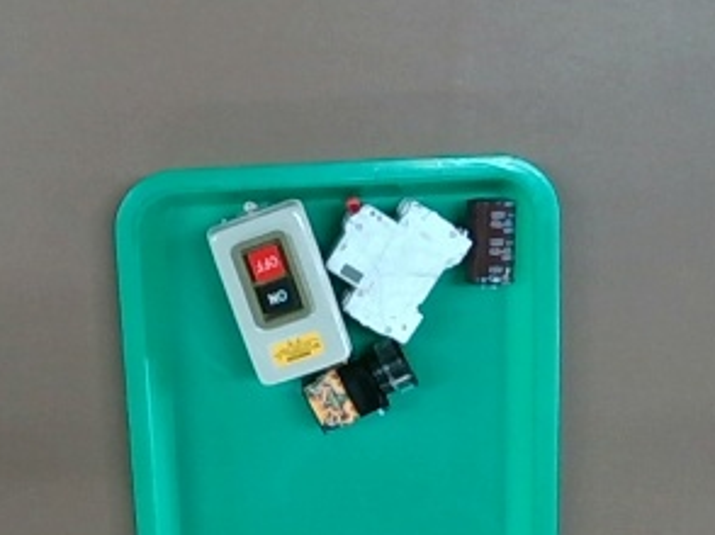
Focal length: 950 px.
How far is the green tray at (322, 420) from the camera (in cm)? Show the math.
Physical size ≈ 26.4 cm
Endpoints: (129, 428), (554, 411)
Size in the image = √((554 - 129)² + (428 - 411)²) = 425 px
Distance from the camera = focal length × physical size / size in the image = 950 × 26.4 / 425 = 59.0 cm
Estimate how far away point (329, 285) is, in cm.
55.1
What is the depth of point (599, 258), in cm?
58.6
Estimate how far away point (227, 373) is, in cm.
60.2
